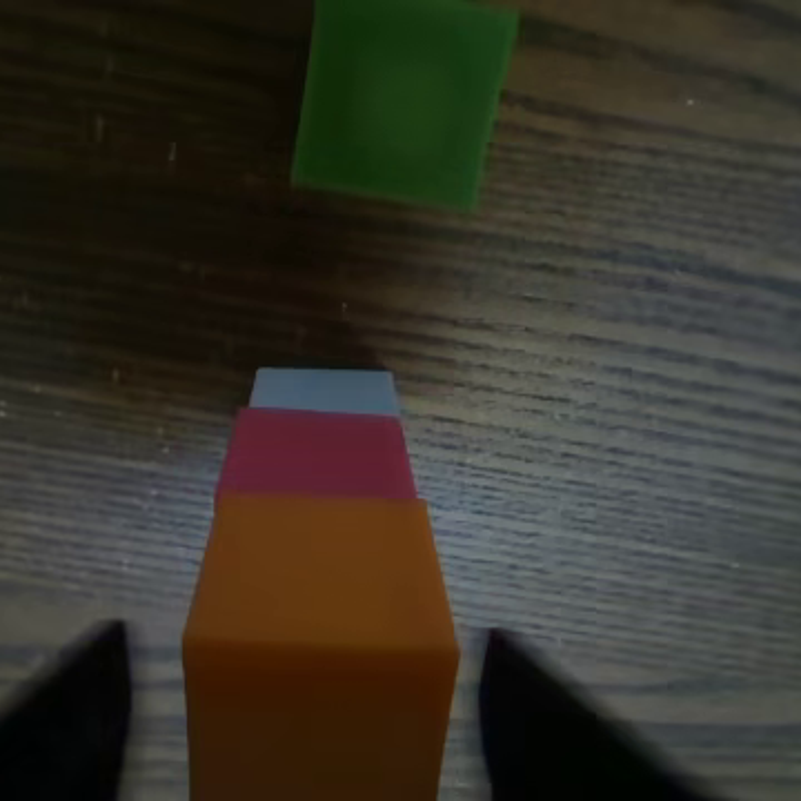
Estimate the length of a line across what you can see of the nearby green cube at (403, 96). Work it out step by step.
True span ≈ 2.5 cm
Edge pixels: (305, 81), (496, 111)
Apparent span = √((496 − 305)² + (111 − 81)²) = 193 px
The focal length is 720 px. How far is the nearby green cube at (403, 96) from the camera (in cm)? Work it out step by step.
Distance from the camera = focal length × true span ÷ apparent span = 720 × 2.5 ÷ 193 = 9.3 cm
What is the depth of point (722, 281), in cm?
12.9
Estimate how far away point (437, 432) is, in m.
0.142
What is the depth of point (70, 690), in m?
0.082
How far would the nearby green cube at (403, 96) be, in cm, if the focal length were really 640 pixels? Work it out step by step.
Distance from the camera = focal length × true span ÷ apparent span = 640 × 2.5 ÷ 193 = 8.3 cm
